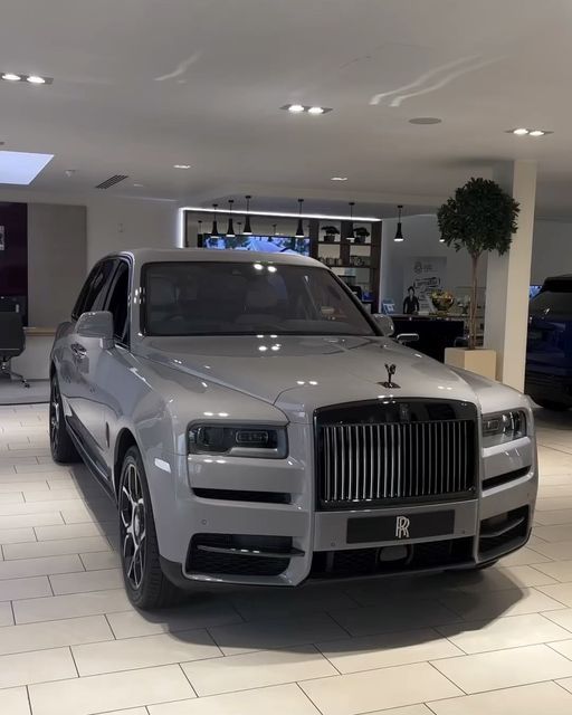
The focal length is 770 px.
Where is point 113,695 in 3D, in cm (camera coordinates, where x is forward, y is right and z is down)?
(250, -56, 110)

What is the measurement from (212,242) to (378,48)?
32.8 feet

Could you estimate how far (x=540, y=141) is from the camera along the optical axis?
273 inches

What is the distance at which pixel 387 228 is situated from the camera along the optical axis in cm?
1595

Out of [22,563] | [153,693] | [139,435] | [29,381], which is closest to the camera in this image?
[153,693]

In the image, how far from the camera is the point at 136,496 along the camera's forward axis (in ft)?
10.4

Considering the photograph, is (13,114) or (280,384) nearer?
(280,384)

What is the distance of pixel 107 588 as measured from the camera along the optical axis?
134 inches

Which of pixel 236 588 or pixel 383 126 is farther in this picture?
pixel 383 126

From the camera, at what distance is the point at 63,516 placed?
4.41 metres

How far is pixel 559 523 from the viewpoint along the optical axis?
15.0ft

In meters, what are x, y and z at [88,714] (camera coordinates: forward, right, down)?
(2.38, -0.61, 1.10)

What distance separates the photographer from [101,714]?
2.38 meters

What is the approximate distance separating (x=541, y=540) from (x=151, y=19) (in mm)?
3420

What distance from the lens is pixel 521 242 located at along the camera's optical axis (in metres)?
8.31

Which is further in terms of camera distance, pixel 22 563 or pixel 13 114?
pixel 13 114

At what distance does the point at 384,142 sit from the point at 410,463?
498 cm

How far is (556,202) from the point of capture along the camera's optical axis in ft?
40.0

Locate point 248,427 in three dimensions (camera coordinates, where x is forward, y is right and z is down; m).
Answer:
(2.71, -0.13, 0.25)

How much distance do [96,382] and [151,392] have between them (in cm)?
111

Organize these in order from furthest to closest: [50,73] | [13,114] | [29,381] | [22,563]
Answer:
[29,381] → [13,114] → [50,73] → [22,563]

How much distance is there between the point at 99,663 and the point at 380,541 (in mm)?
1079

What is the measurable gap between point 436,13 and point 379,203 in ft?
28.0
